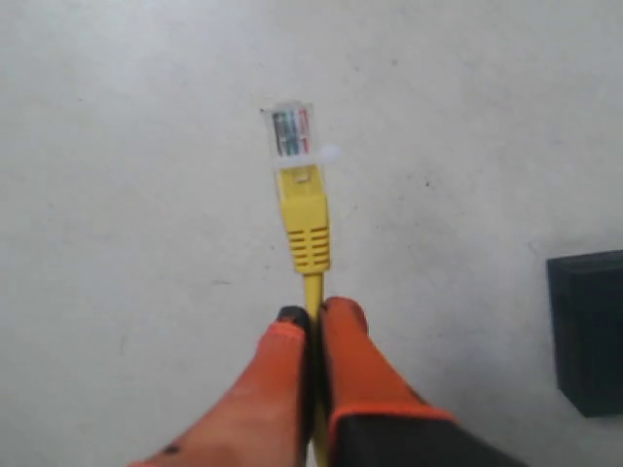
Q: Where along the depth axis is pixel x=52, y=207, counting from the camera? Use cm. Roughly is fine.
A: It's roughly 20 cm from the lens.
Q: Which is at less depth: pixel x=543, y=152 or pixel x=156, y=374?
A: Looks like pixel x=543, y=152.
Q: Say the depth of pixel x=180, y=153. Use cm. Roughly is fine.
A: Somewhere near 19 cm.
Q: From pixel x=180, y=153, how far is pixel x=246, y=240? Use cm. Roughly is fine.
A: Estimated: 4 cm.
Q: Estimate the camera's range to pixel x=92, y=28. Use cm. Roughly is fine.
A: Pixel x=92, y=28 sits about 18 cm away.
